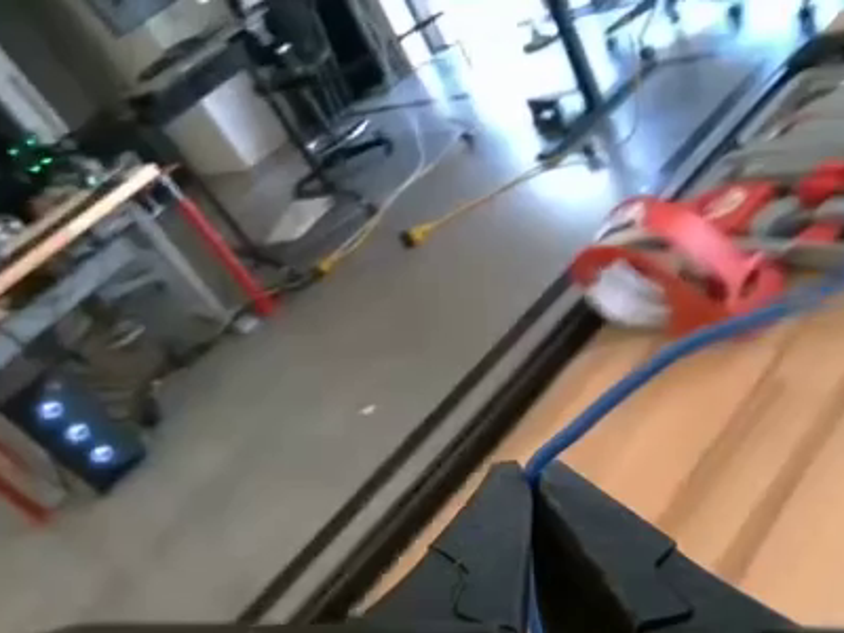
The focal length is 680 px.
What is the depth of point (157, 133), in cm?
329.0
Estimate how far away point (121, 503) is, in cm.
243.6
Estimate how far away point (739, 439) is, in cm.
40.8
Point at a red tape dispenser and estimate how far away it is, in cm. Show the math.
Location: (663, 273)
Opposite edges: (644, 325), (712, 226)
Apparent size = √((712 − 644)² + (325 − 226)²) = 120 px
Physical size ≈ 8.6 cm
Depth = focal length × physical size ÷ apparent size = 680 × 8.6 ÷ 120 = 48.7 cm
